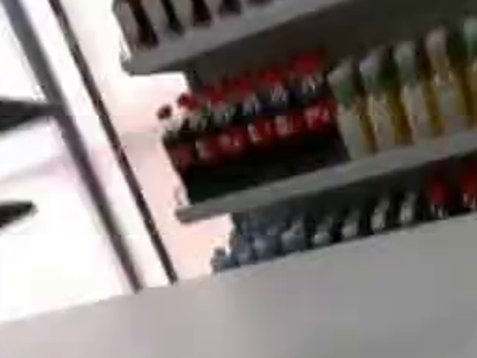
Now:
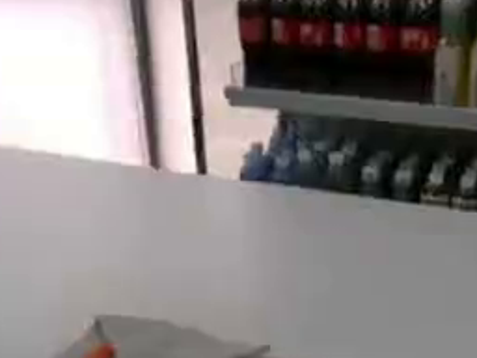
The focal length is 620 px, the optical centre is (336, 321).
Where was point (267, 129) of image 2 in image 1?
[224, 234]
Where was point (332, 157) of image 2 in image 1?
[284, 236]
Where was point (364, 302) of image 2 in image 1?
[290, 331]
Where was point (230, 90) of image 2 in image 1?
[179, 211]
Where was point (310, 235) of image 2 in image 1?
[247, 300]
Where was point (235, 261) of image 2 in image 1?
[192, 338]
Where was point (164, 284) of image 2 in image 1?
out of view
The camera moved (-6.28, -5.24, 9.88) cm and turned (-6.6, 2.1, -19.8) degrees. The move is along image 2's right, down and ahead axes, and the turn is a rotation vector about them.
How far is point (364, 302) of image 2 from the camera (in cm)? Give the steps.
In image 1: (290, 331)
Lens distortion: small
Corrected for the turn = (290, 331) rotated by (6.6, -2.1, 19.8) degrees = (279, 240)
Shift in x = 279 - 364 = -85 px
Pixels from centre = 279 - 336 = -57 px
Depth = (focal length * move right - pixels from centre * move ahead) / shift = (620 * (-6.28) - (-57) * 9.88) / (-85) = (-3893.6 - (-563.16)) / (-85) = -3330.44 / (-85) = 39.2 cm
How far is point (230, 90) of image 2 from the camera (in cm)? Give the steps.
In image 1: (179, 211)
Lens distortion: small
Corrected for the turn = (179, 211) rotated by (6.6, -2.1, 19.8) degrees = (211, 82)
Shift in x = 211 - 230 = -19 px
Pixels from centre = 211 - 336 = -125 px
Depth = (focal length * move right - pixels from centre * move ahead) / shift = (620 * (-6.28) - (-125) * 9.88) / (-19) = (-3893.6 - (-1235)) / (-19) = -2658.6 / (-19) = 139.9 cm
